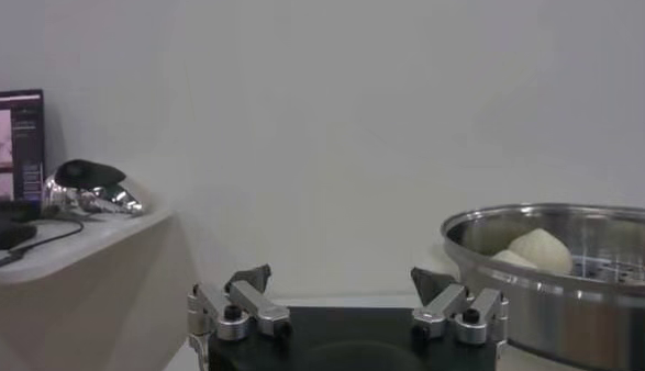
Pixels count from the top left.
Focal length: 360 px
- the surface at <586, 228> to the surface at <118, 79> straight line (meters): 0.869
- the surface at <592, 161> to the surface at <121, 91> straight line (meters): 0.947
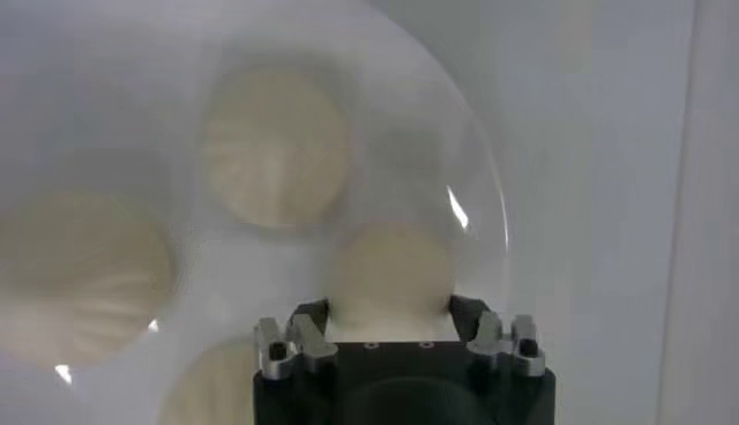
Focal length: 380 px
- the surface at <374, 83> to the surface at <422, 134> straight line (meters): 0.042
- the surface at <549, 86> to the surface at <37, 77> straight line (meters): 0.300
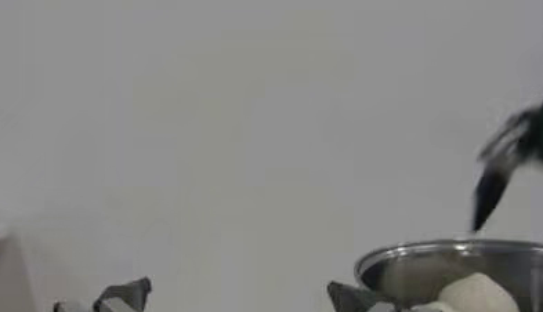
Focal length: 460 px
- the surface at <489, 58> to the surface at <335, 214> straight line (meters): 0.326
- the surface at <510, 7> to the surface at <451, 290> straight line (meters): 0.461
